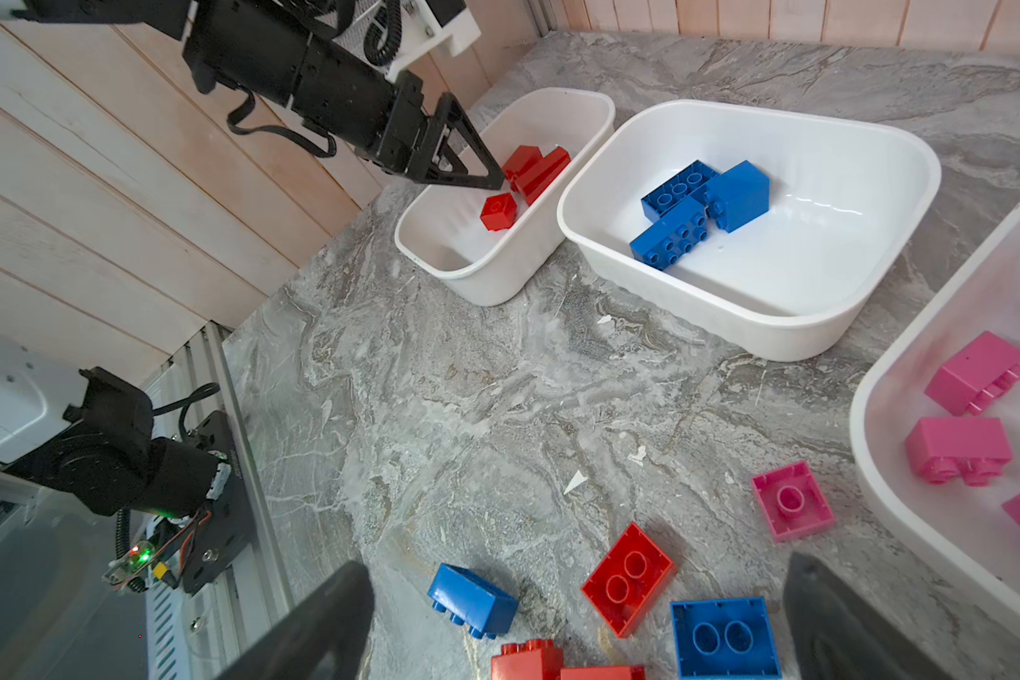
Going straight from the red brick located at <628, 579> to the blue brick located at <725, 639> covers 5.5 centimeters.
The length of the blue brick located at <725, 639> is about 4.8 centimeters.
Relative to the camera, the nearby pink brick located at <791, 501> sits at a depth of 23.5 centimeters.
